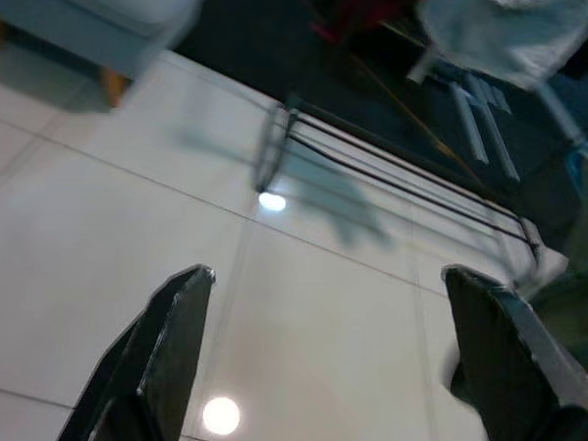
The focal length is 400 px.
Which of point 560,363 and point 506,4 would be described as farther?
point 506,4

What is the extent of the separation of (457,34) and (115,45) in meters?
0.820

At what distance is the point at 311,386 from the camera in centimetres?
87.0

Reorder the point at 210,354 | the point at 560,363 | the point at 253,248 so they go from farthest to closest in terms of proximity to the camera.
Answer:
the point at 253,248
the point at 210,354
the point at 560,363

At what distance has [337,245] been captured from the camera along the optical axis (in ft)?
3.872

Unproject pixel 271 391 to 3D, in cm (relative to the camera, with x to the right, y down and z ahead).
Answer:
(-4.7, 35.7, 82.9)

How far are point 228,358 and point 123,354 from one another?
80.8cm

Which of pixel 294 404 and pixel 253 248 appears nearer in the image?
pixel 294 404

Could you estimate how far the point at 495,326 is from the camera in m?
0.083

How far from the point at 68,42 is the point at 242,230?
24.21 inches

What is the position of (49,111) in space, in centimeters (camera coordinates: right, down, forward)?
(-62.4, -27.9, 102.3)

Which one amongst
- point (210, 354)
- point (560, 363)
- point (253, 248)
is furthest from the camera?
point (253, 248)

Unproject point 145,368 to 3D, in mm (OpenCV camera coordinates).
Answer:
(-26, 26, 70)

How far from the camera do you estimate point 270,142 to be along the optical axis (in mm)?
1345

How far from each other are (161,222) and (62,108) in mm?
423

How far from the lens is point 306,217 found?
1197 millimetres

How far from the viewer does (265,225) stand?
43.45 inches

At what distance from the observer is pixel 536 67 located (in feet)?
2.795

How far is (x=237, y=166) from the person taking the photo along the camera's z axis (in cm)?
120.1

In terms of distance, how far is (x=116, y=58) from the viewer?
0.970 m

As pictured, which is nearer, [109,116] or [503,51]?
[503,51]

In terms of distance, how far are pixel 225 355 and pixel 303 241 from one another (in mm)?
411
